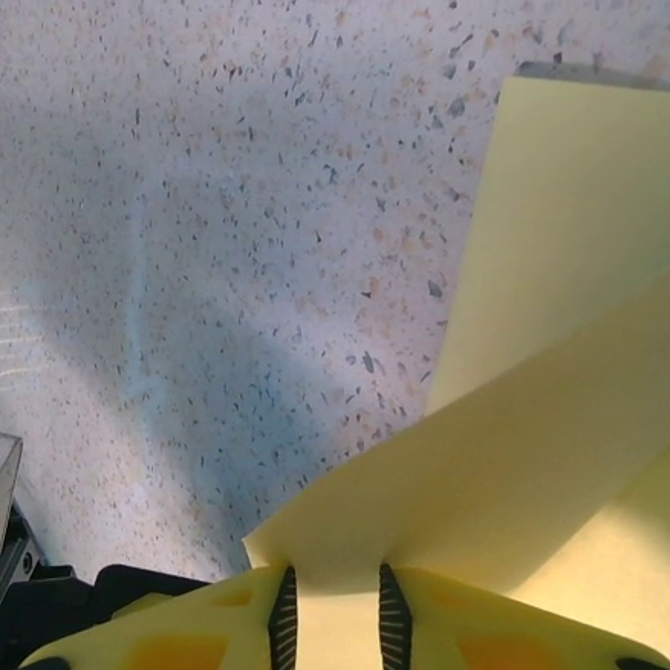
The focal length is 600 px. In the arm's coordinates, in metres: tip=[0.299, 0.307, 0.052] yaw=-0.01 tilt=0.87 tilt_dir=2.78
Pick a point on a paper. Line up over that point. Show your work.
Paper: pixel (658, 205)
Spot straight below the gripper: (360, 584)
Offset right in the image ≈ 0.026 m
Offset up in the image ≈ 0.058 m
Image right, in the arm's axes = (cos(yaw), sin(yaw)) = (cos(-0.01), sin(-0.01)) = (1.000, -0.010)
Image up, in the arm's axes = (-sin(yaw), cos(yaw)) = (0.010, 1.000)
Move = offset right * image right + offset up * image up = 0.026 * (1.000, -0.010) + 0.058 * (0.010, 1.000) = (0.027, 0.058) m
Target = tip + move = (0.299, 0.307) + (0.027, 0.058) = (0.326, 0.365) m
Length of the move = sqrt(0.027^2 + 0.058^2) = 0.064 m
Lined up before moving (within 0.02 m)? 0.064 >= 0.02, so no
